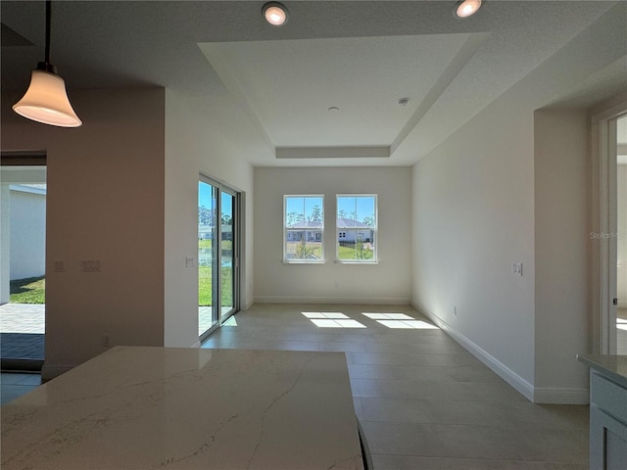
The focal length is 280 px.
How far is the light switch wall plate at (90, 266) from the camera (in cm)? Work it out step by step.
Endpoints: (81, 266), (100, 266)
Actual size ≈ 18.9 cm
Size in the image = 100 - 81 = 19 px
Distance = focal length · actual size / size in the image = 280 · 18.9 / 19 = 278.5 cm
